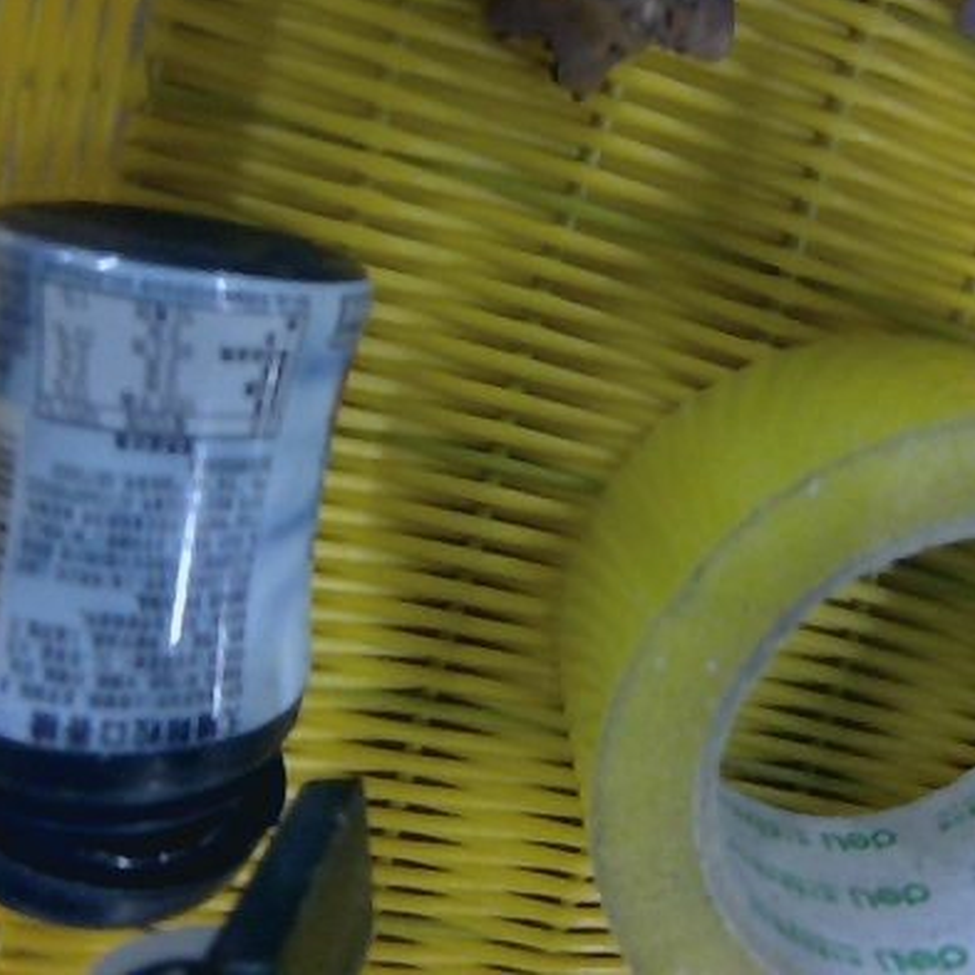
Would turning the camera left reduce the error in centring the tape?
no

To remove the tape from the shot by discarding one half, right or left, which half goes?
right

